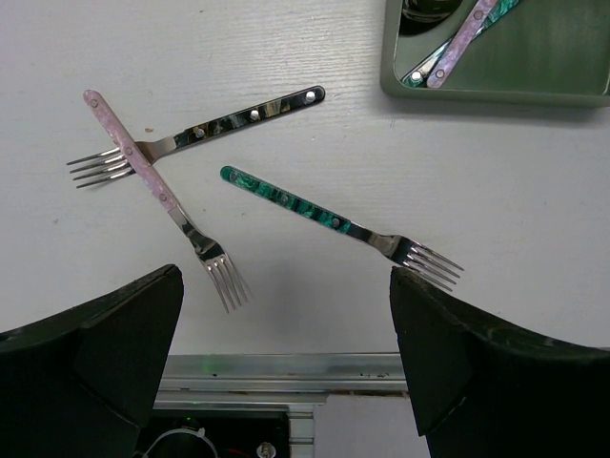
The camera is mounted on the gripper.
Prompt: Find the depth of the point at (x=54, y=438).
Response: 3.0in from the camera.

Prompt: what depth is the point at (x=264, y=333) at
Response: 13.7in.

Prompt: What depth does the camera see the point at (x=583, y=326) at?
Response: About 13.0in from the camera.

